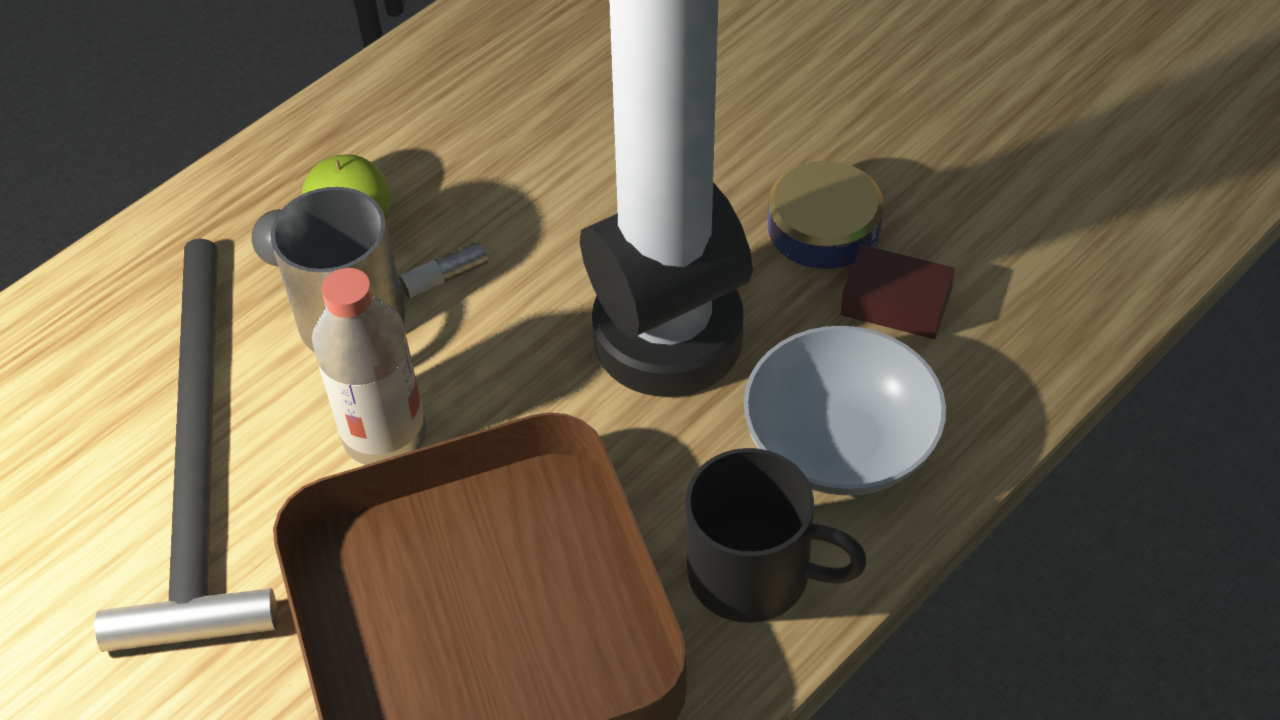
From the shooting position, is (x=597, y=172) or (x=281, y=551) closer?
(x=281, y=551)

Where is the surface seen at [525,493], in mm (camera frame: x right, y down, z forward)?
(-77, 90, 1177)

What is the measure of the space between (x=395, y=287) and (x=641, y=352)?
185 mm

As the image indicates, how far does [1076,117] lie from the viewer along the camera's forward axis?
137.8 centimetres

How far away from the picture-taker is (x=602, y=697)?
3.553 ft

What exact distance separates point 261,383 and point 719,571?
0.380 metres

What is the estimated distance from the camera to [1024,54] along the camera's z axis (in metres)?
1.424

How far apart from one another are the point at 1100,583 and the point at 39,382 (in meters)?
1.313

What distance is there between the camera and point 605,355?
122.1 centimetres

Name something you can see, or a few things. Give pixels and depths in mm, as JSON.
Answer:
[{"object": "block", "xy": [897, 291], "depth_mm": 1243}, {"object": "mug", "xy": [753, 520], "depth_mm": 1157}]

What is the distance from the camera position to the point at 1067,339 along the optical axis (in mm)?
1244

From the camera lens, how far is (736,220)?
1.157 meters

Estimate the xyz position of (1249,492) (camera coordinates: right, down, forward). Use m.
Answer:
(0.754, 0.164, 2.159)

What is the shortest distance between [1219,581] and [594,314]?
3.798 feet

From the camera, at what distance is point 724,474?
1.110m

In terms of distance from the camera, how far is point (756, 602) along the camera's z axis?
3.591 ft

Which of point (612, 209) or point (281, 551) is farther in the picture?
point (612, 209)
